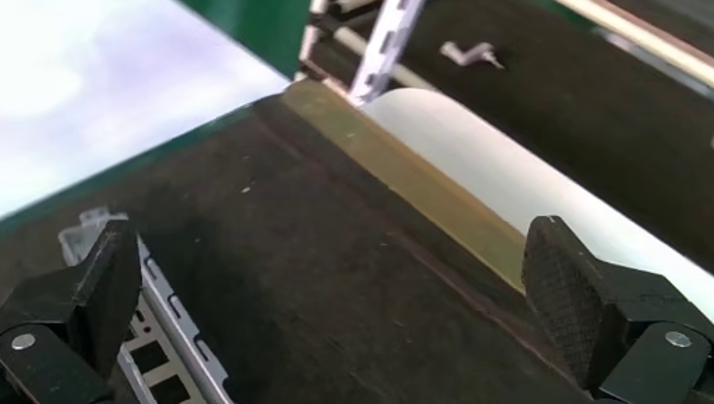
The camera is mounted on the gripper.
Prompt: Estimate, in the real 3D scene, the distance from the spot at pixel [582, 155] to the spot at pixel [77, 103].
Response: 37.3 inches

Prompt: Estimate, in the real 3D scene, the distance from the dark floor at [373, 283] to the spot at pixel [545, 102].
Response: 40.5 inches

Prompt: Estimate, in the real 3D scene, the distance from the spot at pixel [657, 215] to the spot at pixel [639, 208].
Response: 1.4 inches

Prompt: Estimate, in the real 3D scene, the distance from the spot at pixel [71, 32] to the spot at pixel [140, 176].
Response: 13.0 inches

Prompt: Need depth of the spot at pixel [639, 208] from the camera.
Response: 45.4 inches

Prompt: Estimate the distance between the camera and the dark floor at [373, 283].
Response: 13.6 inches

Prompt: Given the spot at pixel [657, 215] and the spot at pixel [140, 176], return the one closer to the camera.
Response: The spot at pixel [140, 176]

